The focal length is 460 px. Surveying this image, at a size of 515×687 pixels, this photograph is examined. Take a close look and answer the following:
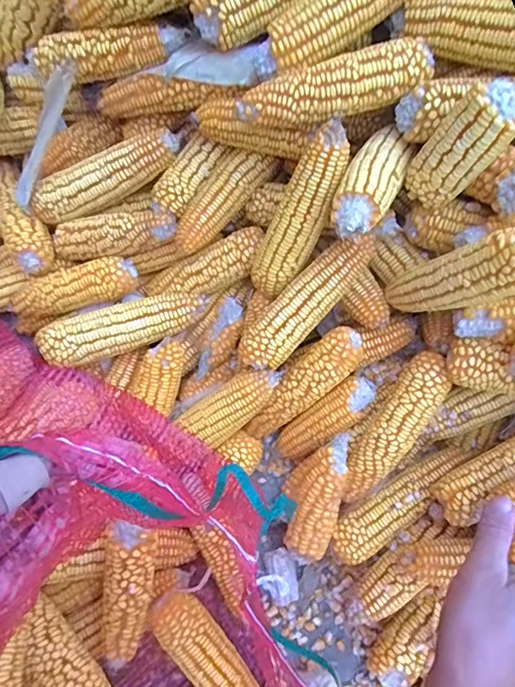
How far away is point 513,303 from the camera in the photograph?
378mm

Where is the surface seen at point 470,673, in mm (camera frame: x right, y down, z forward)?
(117, 181, 240)

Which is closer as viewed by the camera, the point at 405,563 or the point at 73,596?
the point at 405,563

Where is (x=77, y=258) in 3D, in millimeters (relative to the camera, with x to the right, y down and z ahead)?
(-205, -96, 546)

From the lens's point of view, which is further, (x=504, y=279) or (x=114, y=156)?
(x=114, y=156)

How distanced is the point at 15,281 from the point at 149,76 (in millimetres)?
281

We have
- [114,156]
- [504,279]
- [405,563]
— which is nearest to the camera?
[504,279]

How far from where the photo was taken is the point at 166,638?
40.9cm

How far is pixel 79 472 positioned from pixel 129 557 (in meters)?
0.244

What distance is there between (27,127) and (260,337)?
14.20 inches

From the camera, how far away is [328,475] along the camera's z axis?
44.0cm

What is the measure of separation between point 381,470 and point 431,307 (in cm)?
16.7

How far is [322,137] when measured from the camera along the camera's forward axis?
1.276ft

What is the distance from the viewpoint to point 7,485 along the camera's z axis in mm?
185

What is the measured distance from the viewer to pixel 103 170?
1.643 ft

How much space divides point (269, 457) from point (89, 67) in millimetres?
434

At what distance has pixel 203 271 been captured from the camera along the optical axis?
1.702 ft

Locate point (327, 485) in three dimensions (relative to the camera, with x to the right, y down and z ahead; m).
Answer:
(0.069, 0.139, 0.441)

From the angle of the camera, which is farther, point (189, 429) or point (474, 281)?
point (189, 429)

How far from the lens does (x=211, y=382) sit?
0.533m

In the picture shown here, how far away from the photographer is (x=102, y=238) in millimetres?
514

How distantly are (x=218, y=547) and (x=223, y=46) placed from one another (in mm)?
471

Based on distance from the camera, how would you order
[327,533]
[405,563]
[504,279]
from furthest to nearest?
[327,533], [405,563], [504,279]
